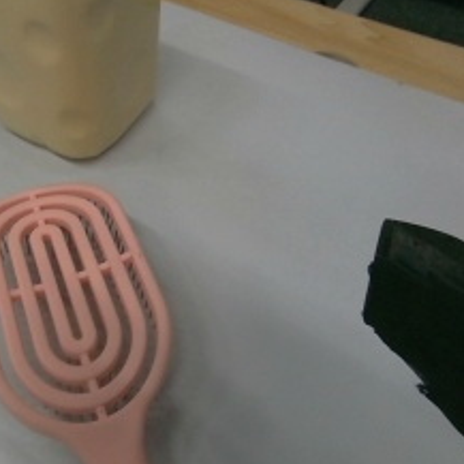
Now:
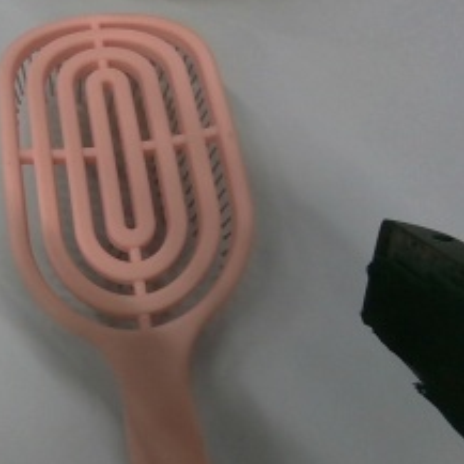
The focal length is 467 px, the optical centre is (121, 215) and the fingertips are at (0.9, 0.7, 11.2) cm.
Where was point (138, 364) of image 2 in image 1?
[100, 450]
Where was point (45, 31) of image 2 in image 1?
out of view
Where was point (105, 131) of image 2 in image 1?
[49, 270]
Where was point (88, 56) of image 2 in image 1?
[30, 219]
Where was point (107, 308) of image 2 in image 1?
[68, 406]
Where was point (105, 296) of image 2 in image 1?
[65, 396]
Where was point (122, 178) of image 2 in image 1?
[66, 302]
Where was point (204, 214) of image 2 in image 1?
[131, 318]
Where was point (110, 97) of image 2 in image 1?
[49, 245]
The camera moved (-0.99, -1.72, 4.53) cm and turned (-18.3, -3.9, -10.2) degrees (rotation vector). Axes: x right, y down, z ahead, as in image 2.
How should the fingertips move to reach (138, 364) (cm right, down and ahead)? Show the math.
Match in image 1: (100, 450)
Lens distortion: small
Corrected for the turn = (100, 450) rotated by (18.3, 3.9, 10.2) degrees = (108, 281)
Shift in y = 281 - 364 = -83 px
Pixels from centre = 281 - 215 = 66 px
Depth = (focal length * move down - pixels from centre * move ahead) / shift = (467 * (-1.72) - 66 * 4.53) / (-83) = (-803.24 - 298.98) / (-83) = -1102.22 / (-83) = 13.3 cm
Right of the camera = (x - centre x) * depth / focal length = (138 - 121) * 13.3 / 467 = 0.5 cm
Down from the camera = (y - centre y) * depth / focal length = (364 - 215) * 13.3 / 467 = 4.2 cm
From the fingertips = (right, down, depth) - fingertips = (0.5, 4.2, 13.3) - (0.9, 0.7, 11.2) = (-0.4, 3.5, 2.1) cm
Between the fingers? no
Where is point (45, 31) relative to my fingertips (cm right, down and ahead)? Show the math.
Match in image 1: out of view, so can't triangulate
Depth ≈ 16.2 cm
Right of the camera = (x - centre x) * depth / focal length = (45 - 121) * 16.2 / 467 = -2.6 cm
Down from the camera = (y - centre y) * depth / focal length = (31 - 215) * 16.2 / 467 = -6.4 cm
From the fingertips = (right, down, depth) - fingertips = (-2.6, -6.4, 16.2) - (0.9, 0.7, 11.2) = (-3.5, -7.1, 5.0) cm
Between the fingers? no
